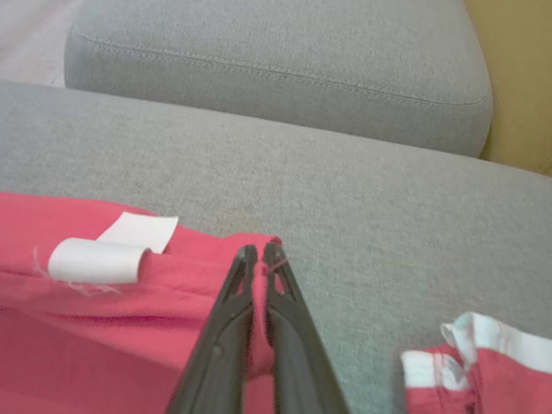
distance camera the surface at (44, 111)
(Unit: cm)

around 23.7 cm

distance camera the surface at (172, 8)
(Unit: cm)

around 38.1 cm

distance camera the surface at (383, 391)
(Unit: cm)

around 14.3 cm

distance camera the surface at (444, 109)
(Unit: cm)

around 38.0 cm

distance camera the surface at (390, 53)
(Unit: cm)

around 38.1 cm

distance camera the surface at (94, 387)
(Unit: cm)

around 12.0 cm

